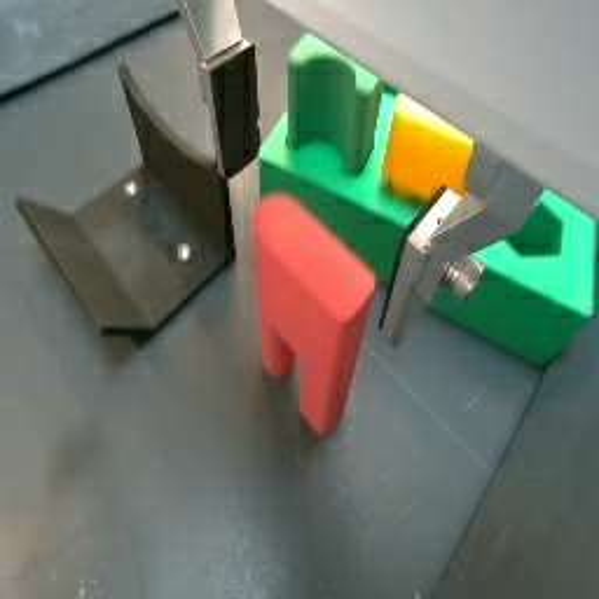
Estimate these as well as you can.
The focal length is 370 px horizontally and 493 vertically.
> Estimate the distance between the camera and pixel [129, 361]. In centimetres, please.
~24.8cm.
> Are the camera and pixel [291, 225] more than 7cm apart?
Yes.
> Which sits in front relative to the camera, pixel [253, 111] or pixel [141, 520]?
Pixel [253, 111].
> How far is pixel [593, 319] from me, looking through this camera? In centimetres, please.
~24.9cm.
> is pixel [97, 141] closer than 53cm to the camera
Yes.
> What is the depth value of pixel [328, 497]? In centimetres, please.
~21.2cm.
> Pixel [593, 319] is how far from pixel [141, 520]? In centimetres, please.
~30.7cm.
